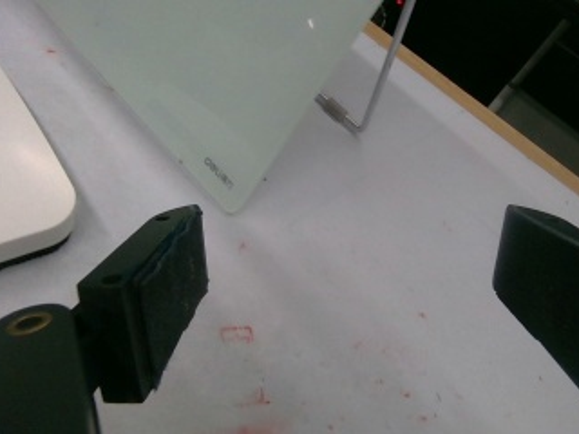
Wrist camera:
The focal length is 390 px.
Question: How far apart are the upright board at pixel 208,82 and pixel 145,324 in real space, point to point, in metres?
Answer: Around 0.159 metres, point to point.

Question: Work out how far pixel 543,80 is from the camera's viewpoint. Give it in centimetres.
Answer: Depth: 127.0 centimetres.

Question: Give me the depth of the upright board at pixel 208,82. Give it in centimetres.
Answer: The camera is 20.3 centimetres from the upright board at pixel 208,82.

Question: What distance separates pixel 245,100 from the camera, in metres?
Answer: Estimated at 0.193 metres.

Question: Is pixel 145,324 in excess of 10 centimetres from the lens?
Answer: No.

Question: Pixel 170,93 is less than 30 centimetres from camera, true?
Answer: Yes.

